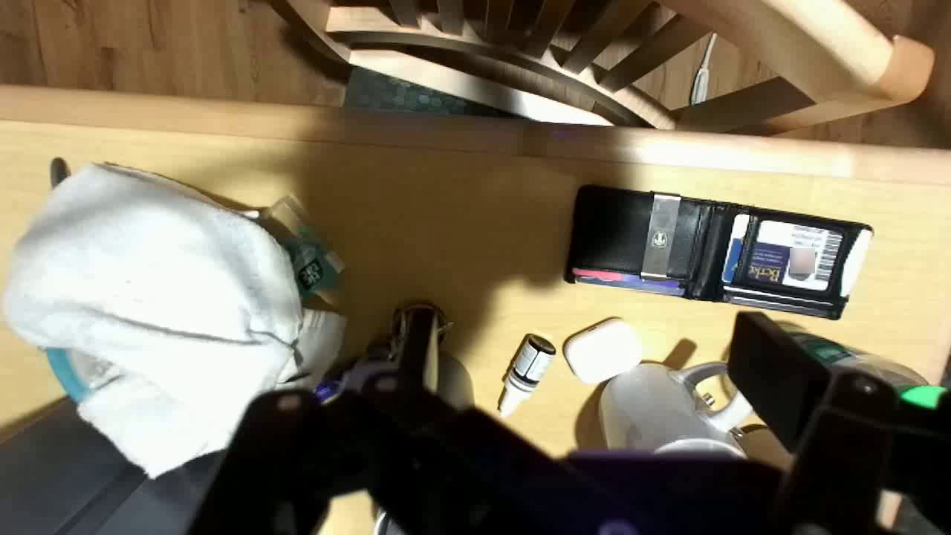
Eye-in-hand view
How wide does the hand have to open to take the wallet at (665, 244)? No need to be exact. Don't use digits.
eight centimetres

closer to camera: the wallet at (665, 244) or the white towel at (150, 284)?
the white towel

In the real world, how long is the wallet at (665, 244)? No need to be exact. Don't use digits.
twenty-three centimetres

